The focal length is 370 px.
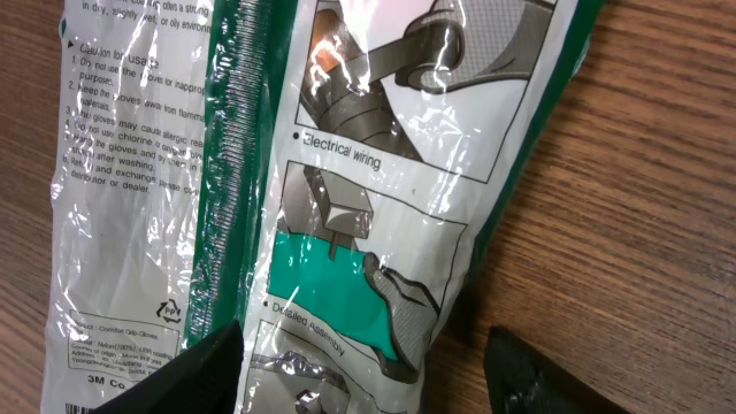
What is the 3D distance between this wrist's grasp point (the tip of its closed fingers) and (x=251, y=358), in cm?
2.9

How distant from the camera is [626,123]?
3.12 inches

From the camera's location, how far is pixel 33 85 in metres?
0.129

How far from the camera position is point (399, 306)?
8.0 cm

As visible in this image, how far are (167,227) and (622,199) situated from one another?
0.119 meters

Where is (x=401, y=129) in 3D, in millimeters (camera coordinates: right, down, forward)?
(8, -15, 75)

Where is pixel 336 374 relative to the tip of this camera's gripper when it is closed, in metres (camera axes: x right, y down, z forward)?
(-0.007, 0.005, -0.006)

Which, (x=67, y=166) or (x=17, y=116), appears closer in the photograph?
(x=67, y=166)

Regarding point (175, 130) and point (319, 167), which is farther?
point (175, 130)

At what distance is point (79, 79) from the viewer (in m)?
0.107

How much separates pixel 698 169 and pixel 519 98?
1.70 inches

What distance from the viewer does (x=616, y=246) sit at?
0.084 metres

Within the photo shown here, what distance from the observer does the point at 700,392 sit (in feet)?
0.276

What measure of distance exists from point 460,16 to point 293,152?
1.72 inches

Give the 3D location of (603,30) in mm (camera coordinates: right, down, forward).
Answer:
(50, -37, 77)

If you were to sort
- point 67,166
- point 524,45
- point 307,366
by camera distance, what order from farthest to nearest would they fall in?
point 67,166 → point 307,366 → point 524,45

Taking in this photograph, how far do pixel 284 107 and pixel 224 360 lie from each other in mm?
58

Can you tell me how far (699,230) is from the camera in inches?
3.09

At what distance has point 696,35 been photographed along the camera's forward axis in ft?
0.240

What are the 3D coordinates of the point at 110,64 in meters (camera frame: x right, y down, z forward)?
(-0.071, -0.039, 0.103)

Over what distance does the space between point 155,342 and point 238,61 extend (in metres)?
0.091

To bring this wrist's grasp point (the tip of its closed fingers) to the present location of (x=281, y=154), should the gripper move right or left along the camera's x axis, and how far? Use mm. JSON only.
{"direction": "left", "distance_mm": 19}

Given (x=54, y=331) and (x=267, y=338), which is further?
(x=54, y=331)

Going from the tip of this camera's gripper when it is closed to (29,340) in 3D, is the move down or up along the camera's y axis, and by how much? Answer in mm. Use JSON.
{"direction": "down", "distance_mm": 23}

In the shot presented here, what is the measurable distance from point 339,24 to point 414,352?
7.2cm

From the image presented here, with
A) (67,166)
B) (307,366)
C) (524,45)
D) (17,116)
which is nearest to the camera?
(524,45)

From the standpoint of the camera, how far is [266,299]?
9.2cm
